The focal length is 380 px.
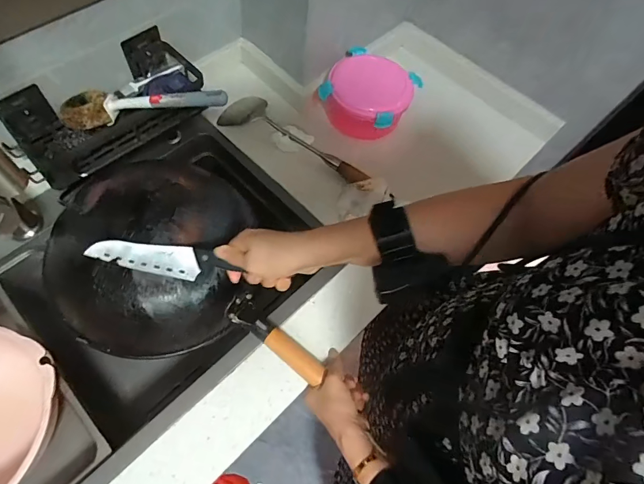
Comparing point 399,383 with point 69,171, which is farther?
point 69,171

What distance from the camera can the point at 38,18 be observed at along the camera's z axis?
0.56 meters

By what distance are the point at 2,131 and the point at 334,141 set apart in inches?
22.86

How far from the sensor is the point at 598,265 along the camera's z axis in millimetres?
237

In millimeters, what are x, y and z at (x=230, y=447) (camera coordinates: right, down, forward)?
(-125, 274, 498)

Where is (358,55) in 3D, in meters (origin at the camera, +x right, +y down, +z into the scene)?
(0.064, -0.347, 0.718)

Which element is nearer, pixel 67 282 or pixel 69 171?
pixel 67 282

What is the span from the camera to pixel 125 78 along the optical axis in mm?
647

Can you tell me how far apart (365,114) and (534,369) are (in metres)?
0.55

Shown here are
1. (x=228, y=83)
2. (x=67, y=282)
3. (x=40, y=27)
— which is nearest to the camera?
(x=67, y=282)

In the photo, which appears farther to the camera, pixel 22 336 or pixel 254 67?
pixel 254 67

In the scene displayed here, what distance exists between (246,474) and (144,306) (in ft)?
3.03

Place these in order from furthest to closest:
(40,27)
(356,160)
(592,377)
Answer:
(356,160), (40,27), (592,377)

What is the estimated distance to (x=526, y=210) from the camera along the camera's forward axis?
13.12 inches

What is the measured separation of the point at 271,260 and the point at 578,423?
0.907 feet

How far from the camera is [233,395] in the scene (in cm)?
51.9

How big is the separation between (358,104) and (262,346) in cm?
45.1

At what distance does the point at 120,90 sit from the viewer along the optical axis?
64.7 cm

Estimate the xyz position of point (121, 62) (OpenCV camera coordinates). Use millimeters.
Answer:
(-355, -316, 640)

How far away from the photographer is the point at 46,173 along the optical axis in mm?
538

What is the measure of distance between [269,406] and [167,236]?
0.27 meters

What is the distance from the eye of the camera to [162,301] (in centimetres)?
46.8

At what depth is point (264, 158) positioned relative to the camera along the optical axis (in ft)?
2.29
